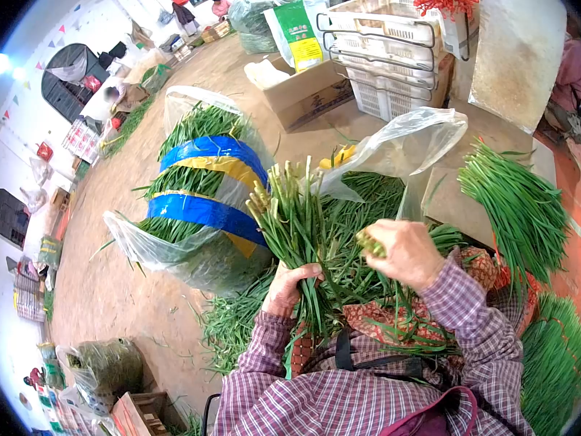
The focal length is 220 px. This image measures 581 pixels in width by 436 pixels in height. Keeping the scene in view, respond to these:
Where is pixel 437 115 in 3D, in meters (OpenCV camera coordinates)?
(0.291, -0.205, 0.338)

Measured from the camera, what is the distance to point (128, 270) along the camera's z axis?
51.29 inches

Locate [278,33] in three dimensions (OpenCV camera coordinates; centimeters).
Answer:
(-7.9, -100.5, 91.3)

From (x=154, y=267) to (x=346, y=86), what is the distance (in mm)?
1231

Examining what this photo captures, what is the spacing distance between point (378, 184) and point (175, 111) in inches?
31.20

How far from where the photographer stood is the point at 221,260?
0.56 m

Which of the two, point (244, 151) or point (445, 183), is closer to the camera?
point (445, 183)

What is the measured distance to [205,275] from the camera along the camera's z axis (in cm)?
58.0

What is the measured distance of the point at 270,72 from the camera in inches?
38.36

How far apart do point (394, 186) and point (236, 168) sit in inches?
25.61

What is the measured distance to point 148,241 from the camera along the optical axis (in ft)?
1.39

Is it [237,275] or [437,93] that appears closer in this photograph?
[237,275]

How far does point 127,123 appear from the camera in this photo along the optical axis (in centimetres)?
265.5

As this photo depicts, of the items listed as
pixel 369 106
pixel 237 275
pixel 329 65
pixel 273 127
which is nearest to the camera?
pixel 237 275

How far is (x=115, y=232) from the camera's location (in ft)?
1.61

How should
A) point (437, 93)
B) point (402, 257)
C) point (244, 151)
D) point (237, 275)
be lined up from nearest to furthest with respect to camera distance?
1. point (402, 257)
2. point (244, 151)
3. point (237, 275)
4. point (437, 93)

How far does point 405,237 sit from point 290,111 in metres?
1.04

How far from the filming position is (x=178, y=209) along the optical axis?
0.49 metres

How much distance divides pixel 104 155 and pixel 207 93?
3.57 metres

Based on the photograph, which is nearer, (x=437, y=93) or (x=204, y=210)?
(x=204, y=210)

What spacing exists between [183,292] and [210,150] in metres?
0.84

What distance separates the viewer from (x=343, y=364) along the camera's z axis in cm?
35.0

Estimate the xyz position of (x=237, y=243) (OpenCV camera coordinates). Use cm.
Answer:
(-13.8, 6.7, 57.0)
